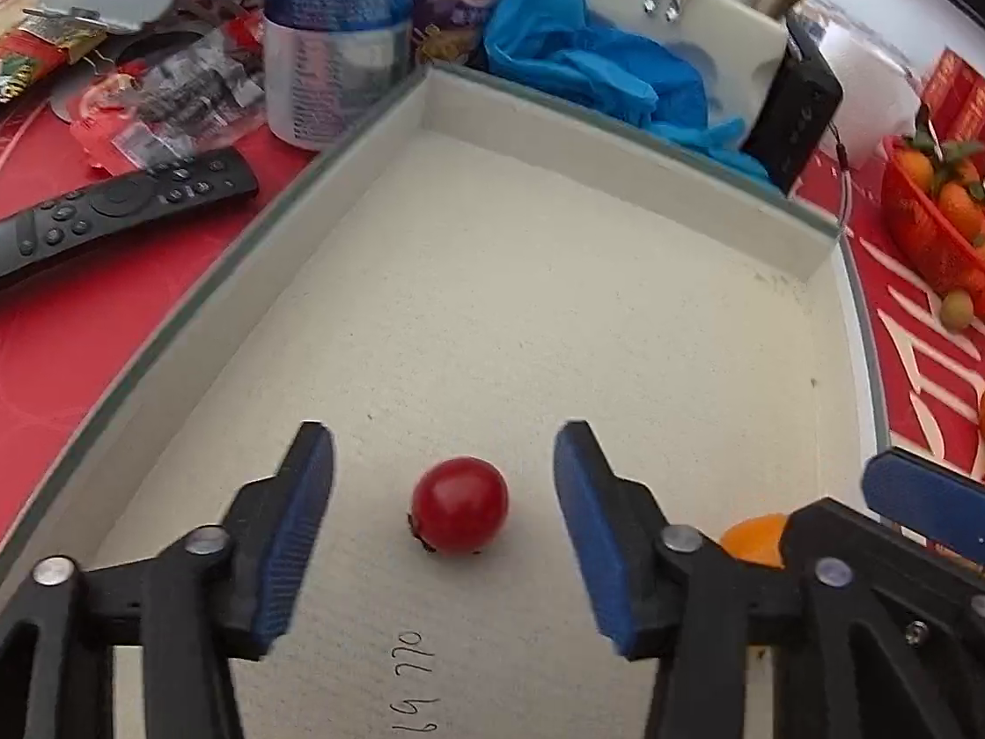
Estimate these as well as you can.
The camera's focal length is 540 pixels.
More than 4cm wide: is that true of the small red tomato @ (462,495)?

nope

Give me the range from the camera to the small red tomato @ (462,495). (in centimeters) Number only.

12.3

